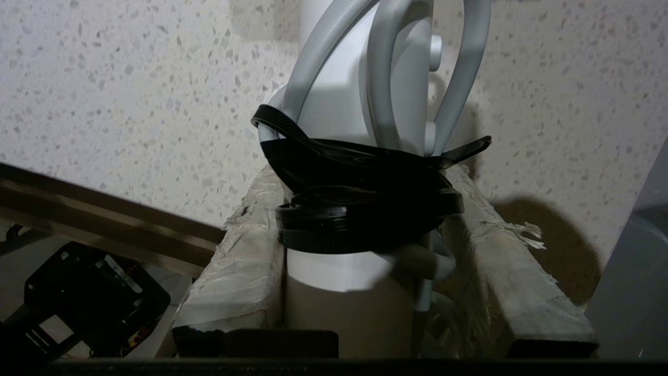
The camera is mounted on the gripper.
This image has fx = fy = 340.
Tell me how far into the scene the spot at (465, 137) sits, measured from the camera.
17.4 cm
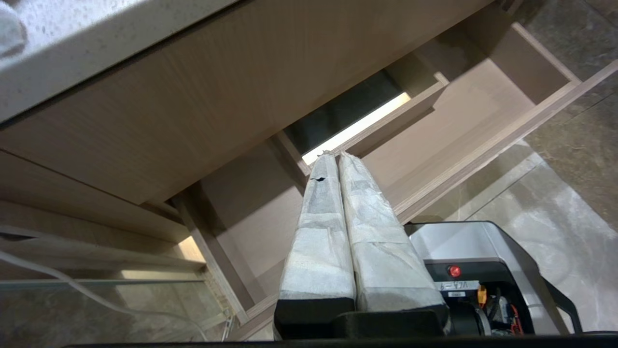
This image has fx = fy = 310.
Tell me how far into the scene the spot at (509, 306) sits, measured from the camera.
77.3 cm
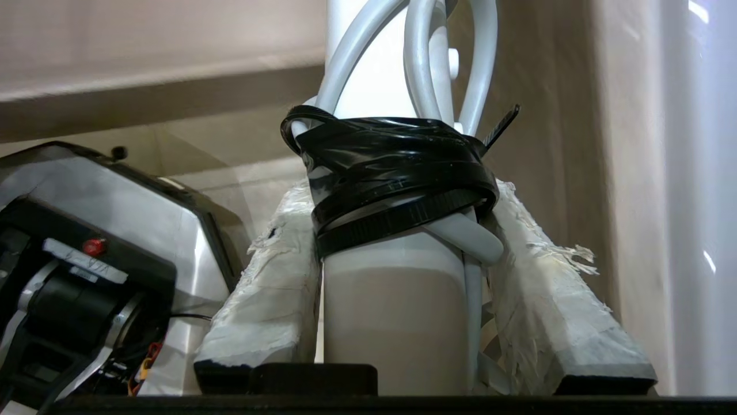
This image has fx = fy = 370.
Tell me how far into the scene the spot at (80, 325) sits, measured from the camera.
60.7 cm
